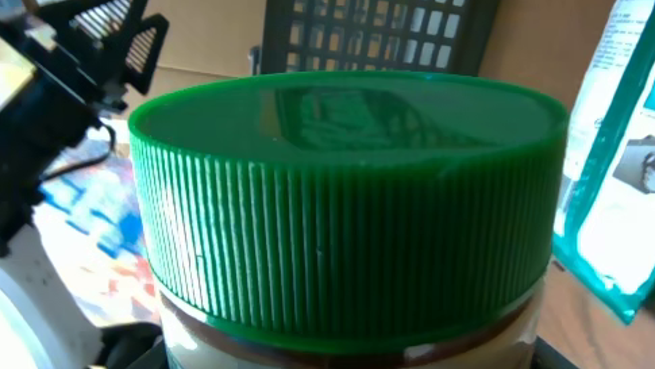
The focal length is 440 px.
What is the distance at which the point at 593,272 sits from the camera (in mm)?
298

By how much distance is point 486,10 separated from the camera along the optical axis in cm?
52.5

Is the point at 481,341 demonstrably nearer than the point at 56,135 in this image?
Yes

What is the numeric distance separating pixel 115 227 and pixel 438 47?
88.6cm

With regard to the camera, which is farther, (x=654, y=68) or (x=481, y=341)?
(x=654, y=68)

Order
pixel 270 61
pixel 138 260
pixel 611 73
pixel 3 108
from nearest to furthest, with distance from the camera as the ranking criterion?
pixel 611 73
pixel 3 108
pixel 270 61
pixel 138 260

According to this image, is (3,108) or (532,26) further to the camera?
(532,26)

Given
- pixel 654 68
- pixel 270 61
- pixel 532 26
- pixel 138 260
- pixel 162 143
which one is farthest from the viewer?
pixel 138 260

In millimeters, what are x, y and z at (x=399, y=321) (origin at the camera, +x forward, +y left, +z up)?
(53, -9, -17)

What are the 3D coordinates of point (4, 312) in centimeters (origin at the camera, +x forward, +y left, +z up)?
(42.6, 31.3, -12.5)

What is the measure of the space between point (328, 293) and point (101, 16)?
0.371 m

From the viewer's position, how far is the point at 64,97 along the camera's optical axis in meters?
0.366

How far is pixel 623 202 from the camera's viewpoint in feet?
0.910

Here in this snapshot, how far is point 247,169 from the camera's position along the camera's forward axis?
0.166ft

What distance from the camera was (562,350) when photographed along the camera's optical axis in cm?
33.6

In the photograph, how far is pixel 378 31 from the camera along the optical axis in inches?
20.18

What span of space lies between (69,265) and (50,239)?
79 millimetres

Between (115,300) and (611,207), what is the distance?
1.174m

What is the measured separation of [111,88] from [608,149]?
383mm

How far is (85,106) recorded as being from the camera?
37.3 centimetres

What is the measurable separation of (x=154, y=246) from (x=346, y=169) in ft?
0.109

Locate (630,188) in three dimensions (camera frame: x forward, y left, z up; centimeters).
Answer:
(27.3, -19.4, -0.3)

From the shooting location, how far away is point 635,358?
10.57 inches
